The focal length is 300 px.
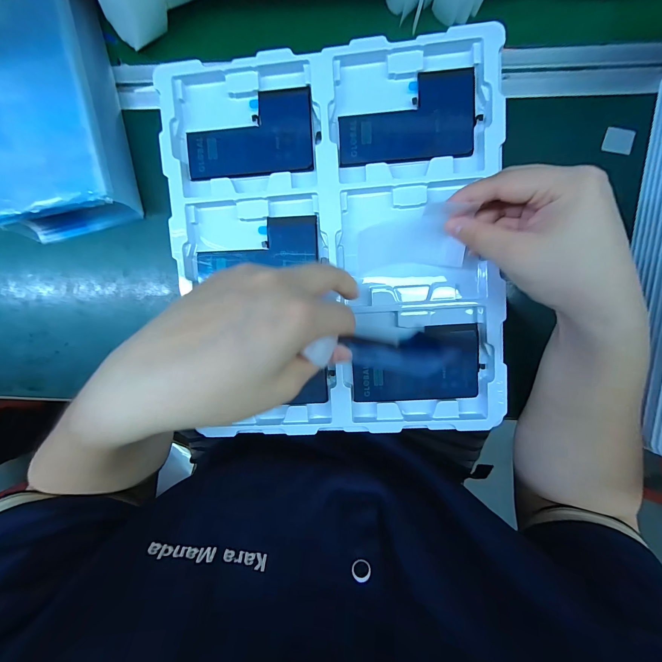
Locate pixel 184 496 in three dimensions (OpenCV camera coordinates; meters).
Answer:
(-0.114, 0.129, 0.231)

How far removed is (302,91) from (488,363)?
11.03 inches

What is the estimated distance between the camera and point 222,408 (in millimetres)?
136

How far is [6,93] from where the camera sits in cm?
25.8

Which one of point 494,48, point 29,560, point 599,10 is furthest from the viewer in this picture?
point 599,10

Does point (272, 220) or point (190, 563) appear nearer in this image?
point (190, 563)

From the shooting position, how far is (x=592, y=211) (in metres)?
0.164

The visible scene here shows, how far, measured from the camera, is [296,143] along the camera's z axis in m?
0.250

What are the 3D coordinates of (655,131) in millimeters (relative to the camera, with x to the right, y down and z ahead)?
(284, -175, 259)

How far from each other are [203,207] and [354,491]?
10.70 inches

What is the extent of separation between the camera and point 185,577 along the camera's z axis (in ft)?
0.570

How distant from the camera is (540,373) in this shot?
0.807 feet

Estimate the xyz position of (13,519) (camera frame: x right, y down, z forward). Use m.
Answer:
(-0.209, 0.124, 0.195)

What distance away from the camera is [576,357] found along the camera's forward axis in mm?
204

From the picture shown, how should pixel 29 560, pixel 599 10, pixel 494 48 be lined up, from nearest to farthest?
pixel 29 560 < pixel 494 48 < pixel 599 10

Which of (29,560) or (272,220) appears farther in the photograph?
(272,220)

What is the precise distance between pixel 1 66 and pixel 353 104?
0.990 feet

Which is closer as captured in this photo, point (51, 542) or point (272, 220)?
point (51, 542)

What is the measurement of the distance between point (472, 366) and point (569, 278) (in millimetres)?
103

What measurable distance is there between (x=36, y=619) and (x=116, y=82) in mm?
413

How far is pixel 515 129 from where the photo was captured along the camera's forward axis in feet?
0.901

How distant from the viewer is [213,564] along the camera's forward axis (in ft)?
0.595

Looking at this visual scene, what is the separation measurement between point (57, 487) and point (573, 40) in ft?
1.832
